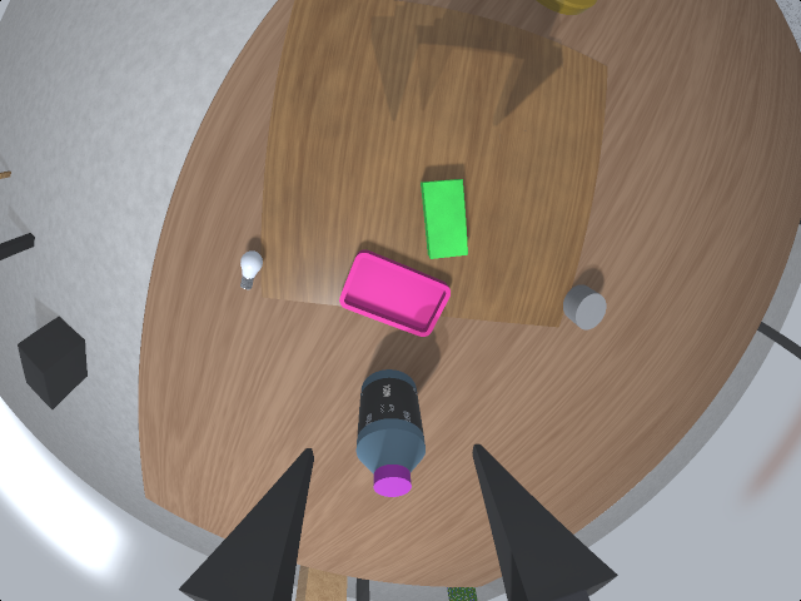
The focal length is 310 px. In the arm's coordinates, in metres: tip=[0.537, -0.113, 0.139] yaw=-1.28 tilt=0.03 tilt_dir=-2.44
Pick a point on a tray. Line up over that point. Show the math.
Tray: pixel (394, 293)
Going straight down, the gripper lands at: (386, 289)
Error right in the image ≈ 0.007 m
Error up in the image ≈ -0.004 m
Image right, in the arm's axes = (cos(yaw), sin(yaw)) = (cos(-1.28), sin(-1.28)) = (0.287, -0.958)
Image up, in the arm's axes = (-sin(yaw), cos(yaw)) = (0.958, 0.287)
Move = error right * image right + error up * image up = 0.007 * (0.287, -0.958) + (-0.004) * (0.958, 0.287) = (-0.002, -0.008) m
Goal = tip + move = (0.537, -0.113) + (-0.002, -0.008) = (0.535, -0.121) m
Length of the move = sqrt((-0.002)^2 + (-0.008)^2) = 0.008 m
Lined up already (within 0.02 m)? 0.008 < 0.02, so yes
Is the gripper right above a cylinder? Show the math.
Cylinder: pixel (585, 307)
Going straight down, the gripper lands at: (386, 289)
Error right in the image ≈ 0.197 m
Error up in the image ≈ -0.013 m
Image right, in the arm's axes = (cos(yaw), sin(yaw)) = (cos(-1.28), sin(-1.28)) = (0.287, -0.958)
Image up, in the arm's axes = (-sin(yaw), cos(yaw)) = (0.958, 0.287)
Move = error right * image right + error up * image up = 0.197 * (0.287, -0.958) + (-0.013) * (0.958, 0.287) = (0.044, -0.192) m
Goal = tip + move = (0.537, -0.113) + (0.044, -0.192) = (0.581, -0.305) m
Length of the move = sqrt(0.044^2 + (-0.192)^2) = 0.197 m
Lined up (within 0.02 m)? 0.197 >= 0.02, so no
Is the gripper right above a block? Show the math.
Block: pixel (444, 218)
Going straight down, the gripper lands at: (386, 289)
Error right in the image ≈ 0.048 m
Error up in the image ≈ 0.066 m
Image right, in the arm's axes = (cos(yaw), sin(yaw)) = (cos(-1.28), sin(-1.28)) = (0.287, -0.958)
Image up, in the arm's axes = (-sin(yaw), cos(yaw)) = (0.958, 0.287)
Move = error right * image right + error up * image up = 0.048 * (0.287, -0.958) + 0.066 * (0.958, 0.287) = (0.077, -0.027) m
Goal = tip + move = (0.537, -0.113) + (0.077, -0.027) = (0.614, -0.140) m
Length of the move = sqrt(0.077^2 + (-0.027)^2) = 0.082 m
Lined up (within 0.02 m)? 0.082 >= 0.02, so no
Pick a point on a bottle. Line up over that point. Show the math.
Bottle: pixel (389, 431)
Going straight down, the gripper lands at: (386, 289)
Error right in the image ≈ 0.000 m
Error up in the image ≈ -0.092 m
Image right, in the arm's axes = (cos(yaw), sin(yaw)) = (cos(-1.28), sin(-1.28)) = (0.287, -0.958)
Image up, in the arm's axes = (-sin(yaw), cos(yaw)) = (0.958, 0.287)
Move = error right * image right + error up * image up = 0.000 * (0.287, -0.958) + (-0.092) * (0.958, 0.287) = (-0.088, -0.026) m
Goal = tip + move = (0.537, -0.113) + (-0.088, -0.026) = (0.449, -0.139) m
Length of the move = sqrt((-0.088)^2 + (-0.026)^2) = 0.092 m
Lined up already (within 0.02 m)? 0.092 >= 0.02, so no
